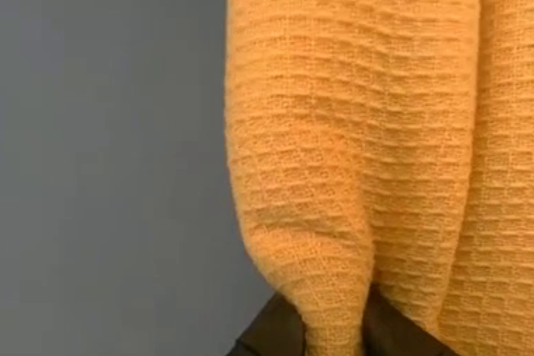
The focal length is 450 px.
- Report the horizontal and vertical correction that brings the gripper in line with the cloth located at 481,117. I need it in cm.
= right: 3.3, then up: 4.3
- How far is the cloth located at 481,117 in front of your fingers, counting only the gripper's forward direction, in cm?
= 0.9
